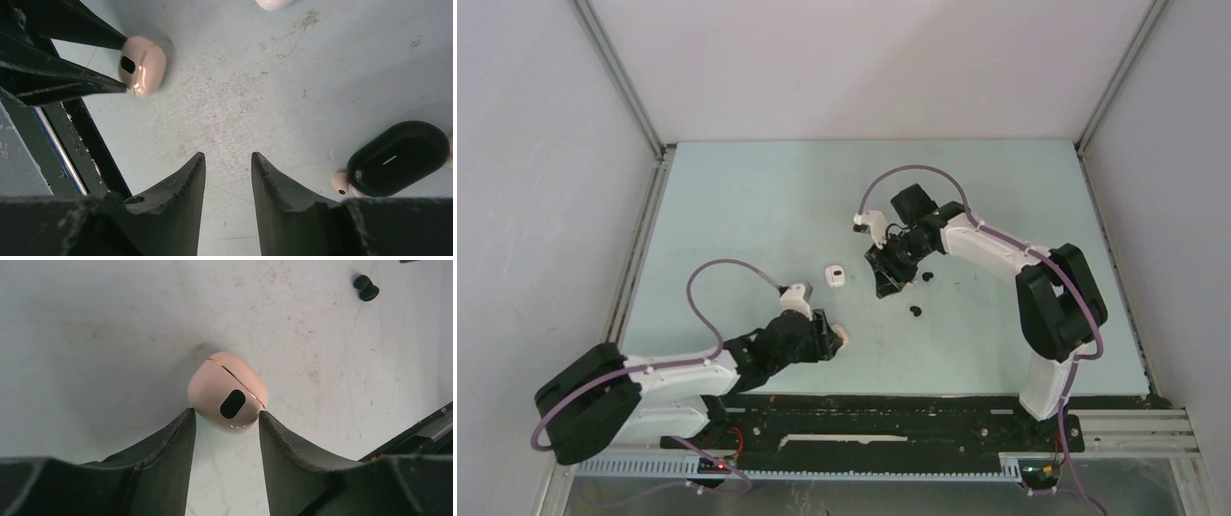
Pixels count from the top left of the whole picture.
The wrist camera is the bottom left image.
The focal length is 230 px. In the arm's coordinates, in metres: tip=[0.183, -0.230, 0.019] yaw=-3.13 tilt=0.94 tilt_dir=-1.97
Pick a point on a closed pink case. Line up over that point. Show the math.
Closed pink case: pixel (228, 392)
Going straight down, the gripper lands at: (224, 415)
Offset right in the image ≈ -0.002 m
Offset up in the image ≈ 0.015 m
Image right, in the arm's axes = (cos(yaw), sin(yaw)) = (cos(-3.13), sin(-3.13)) = (-1.000, -0.012)
Image up, in the arm's axes = (-sin(yaw), cos(yaw)) = (0.012, -1.000)
Move = offset right × image right + offset up × image up = -0.002 × (-1.000, -0.012) + 0.015 × (0.012, -1.000) = (0.002, -0.015) m
Target = tip + move = (0.183, -0.230) + (0.002, -0.015) = (0.185, -0.245) m
Distance to move = √(0.002² + (-0.015)²) = 0.015 m
Lined up to begin with (within 0.02 m)? 0.015 < 0.02, so yes
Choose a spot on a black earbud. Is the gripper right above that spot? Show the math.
Black earbud: pixel (365, 287)
Going straight down, the gripper lands at: (224, 415)
Offset right in the image ≈ 0.161 m
Offset up in the image ≈ 0.112 m
Image right, in the arm's axes = (cos(yaw), sin(yaw)) = (cos(-3.13), sin(-3.13)) = (-1.000, -0.012)
Image up, in the arm's axes = (-sin(yaw), cos(yaw)) = (0.012, -1.000)
Move = offset right × image right + offset up × image up = 0.161 × (-1.000, -0.012) + 0.112 × (0.012, -1.000) = (-0.160, -0.114) m
Target = tip + move = (0.183, -0.230) + (-0.160, -0.114) = (0.023, -0.344) m
Distance to move = √((-0.160)² + (-0.114)²) = 0.196 m
Lined up (within 0.02 m)? 0.196 ≥ 0.02, so no
